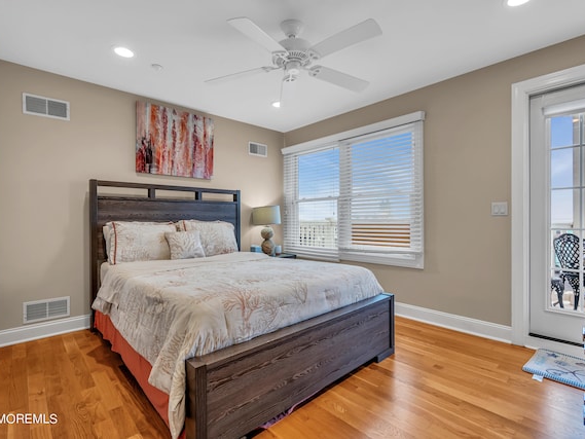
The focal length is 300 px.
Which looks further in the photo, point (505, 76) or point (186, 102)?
point (186, 102)

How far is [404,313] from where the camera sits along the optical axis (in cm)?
348

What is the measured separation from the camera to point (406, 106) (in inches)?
136

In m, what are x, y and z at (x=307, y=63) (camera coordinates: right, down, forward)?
(0.11, -1.18, 2.32)

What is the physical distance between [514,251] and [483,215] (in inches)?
15.9

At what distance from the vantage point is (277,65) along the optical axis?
2.43 metres

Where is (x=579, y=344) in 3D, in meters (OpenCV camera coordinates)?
(2.27, 1.00, 2.49)

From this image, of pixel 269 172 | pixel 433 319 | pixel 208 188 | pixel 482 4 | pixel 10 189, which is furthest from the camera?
pixel 269 172

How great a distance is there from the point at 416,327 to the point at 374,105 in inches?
102

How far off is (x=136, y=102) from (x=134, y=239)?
5.28 feet

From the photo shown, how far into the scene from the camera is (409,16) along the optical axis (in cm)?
217

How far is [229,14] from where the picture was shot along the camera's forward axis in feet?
6.91

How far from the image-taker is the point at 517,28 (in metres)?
2.31

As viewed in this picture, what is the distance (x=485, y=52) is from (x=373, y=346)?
262 cm

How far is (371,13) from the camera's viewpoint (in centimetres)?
213

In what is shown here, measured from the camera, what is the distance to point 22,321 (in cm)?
270

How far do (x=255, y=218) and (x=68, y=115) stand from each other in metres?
2.43

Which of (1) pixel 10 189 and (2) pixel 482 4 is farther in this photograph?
(1) pixel 10 189

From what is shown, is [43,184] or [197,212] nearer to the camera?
[43,184]

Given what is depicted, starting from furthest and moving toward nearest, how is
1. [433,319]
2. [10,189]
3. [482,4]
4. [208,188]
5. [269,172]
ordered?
1. [269,172]
2. [208,188]
3. [433,319]
4. [10,189]
5. [482,4]

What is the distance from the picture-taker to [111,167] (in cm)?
325

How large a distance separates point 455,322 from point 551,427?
1.45 meters

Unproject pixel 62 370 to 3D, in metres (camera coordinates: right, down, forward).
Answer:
(-1.69, 1.11, 2.19)
